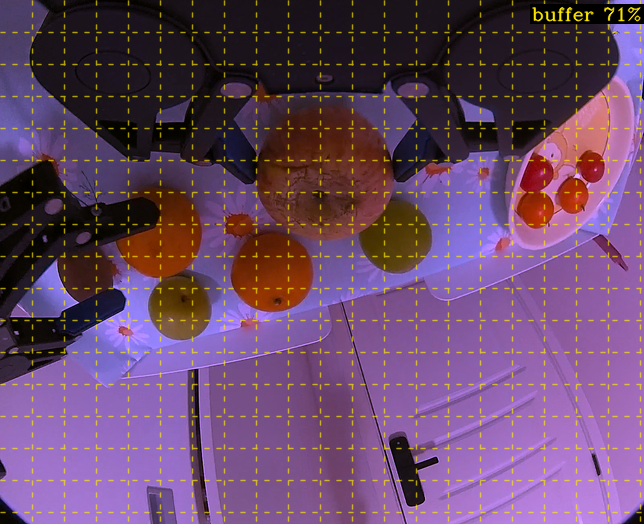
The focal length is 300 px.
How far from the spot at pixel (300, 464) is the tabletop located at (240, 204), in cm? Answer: I get 65 centimeters.
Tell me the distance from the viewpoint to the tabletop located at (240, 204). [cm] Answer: Around 20 centimeters.
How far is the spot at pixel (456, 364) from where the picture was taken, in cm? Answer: The spot at pixel (456, 364) sits about 101 centimeters away.
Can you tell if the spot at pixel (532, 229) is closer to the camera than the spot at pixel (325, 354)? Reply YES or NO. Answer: YES
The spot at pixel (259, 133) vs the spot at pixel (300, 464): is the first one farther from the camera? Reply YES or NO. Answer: NO
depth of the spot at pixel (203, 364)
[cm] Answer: Roughly 28 centimeters.
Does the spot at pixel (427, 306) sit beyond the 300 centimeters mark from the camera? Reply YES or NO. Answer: NO
